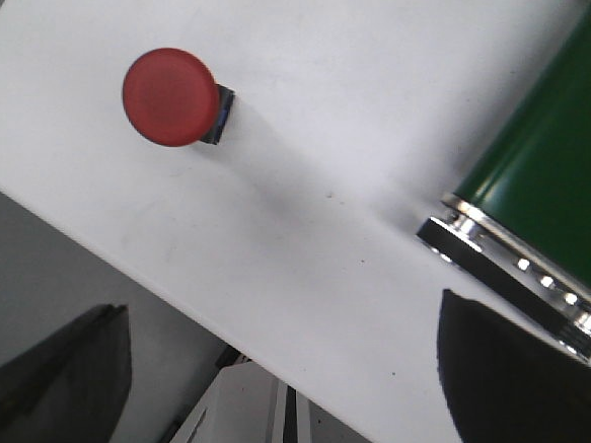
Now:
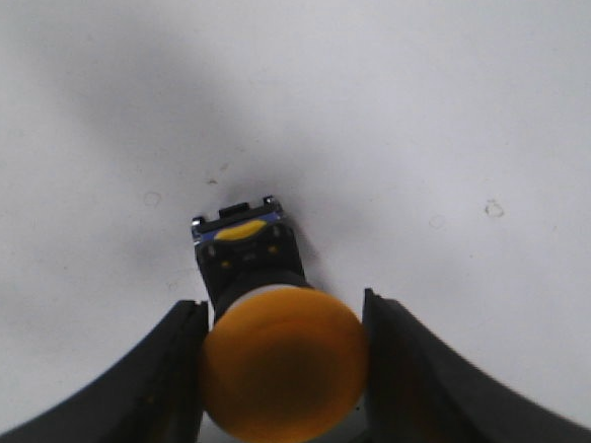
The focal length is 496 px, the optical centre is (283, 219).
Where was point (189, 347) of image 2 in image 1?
on the gripper
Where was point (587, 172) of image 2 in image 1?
out of view
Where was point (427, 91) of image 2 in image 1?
out of view
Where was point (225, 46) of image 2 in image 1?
out of view
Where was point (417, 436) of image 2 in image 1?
on the gripper
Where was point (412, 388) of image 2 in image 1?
on the gripper
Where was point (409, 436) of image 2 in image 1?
on the gripper
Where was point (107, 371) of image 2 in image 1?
on the gripper
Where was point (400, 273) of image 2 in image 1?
out of view
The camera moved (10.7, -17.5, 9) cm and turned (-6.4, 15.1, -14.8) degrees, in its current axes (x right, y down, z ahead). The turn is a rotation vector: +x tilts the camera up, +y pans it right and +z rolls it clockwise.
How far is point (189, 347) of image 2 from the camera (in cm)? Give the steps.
Same point in image 1: it moves with the camera, so can't triangulate
Depth ~ 10.3 cm
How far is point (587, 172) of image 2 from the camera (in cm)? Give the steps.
Same point in image 1: out of view, so can't triangulate
Depth ~ 20.1 cm
